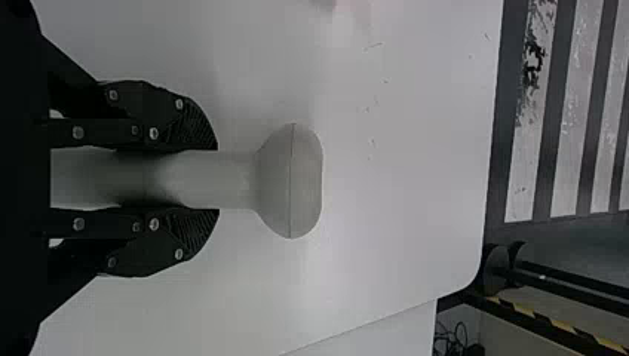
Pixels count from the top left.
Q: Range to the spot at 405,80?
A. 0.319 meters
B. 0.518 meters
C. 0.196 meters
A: A
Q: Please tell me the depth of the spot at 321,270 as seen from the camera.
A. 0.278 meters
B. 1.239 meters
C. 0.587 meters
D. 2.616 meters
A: A
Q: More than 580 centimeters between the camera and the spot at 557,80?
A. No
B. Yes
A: A
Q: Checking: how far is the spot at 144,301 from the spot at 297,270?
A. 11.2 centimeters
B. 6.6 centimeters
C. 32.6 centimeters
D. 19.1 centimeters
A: A
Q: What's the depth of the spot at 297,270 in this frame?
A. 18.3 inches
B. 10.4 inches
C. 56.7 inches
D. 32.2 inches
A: B
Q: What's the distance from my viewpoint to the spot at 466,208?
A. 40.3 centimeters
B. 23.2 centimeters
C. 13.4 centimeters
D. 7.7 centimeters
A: A
